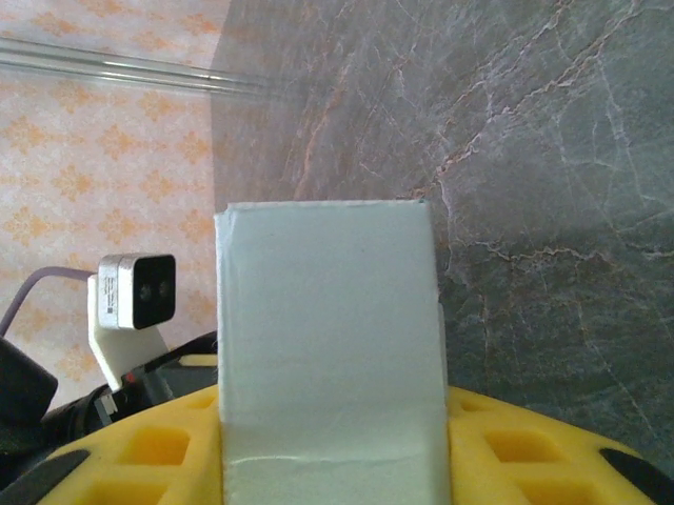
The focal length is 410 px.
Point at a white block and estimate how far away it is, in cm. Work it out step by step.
Position in the image: (333, 381)
Opposite edges: (220, 357), (442, 352)
Size in the image = √((442 − 220)² + (357 − 352)²) = 222 px
True size ≈ 3.9 cm
Distance from the camera = focal length × true size ÷ size in the image = 410 × 3.9 ÷ 222 = 7.2 cm
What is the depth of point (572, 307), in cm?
11.9
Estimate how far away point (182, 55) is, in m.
0.672
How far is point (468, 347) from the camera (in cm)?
15.9
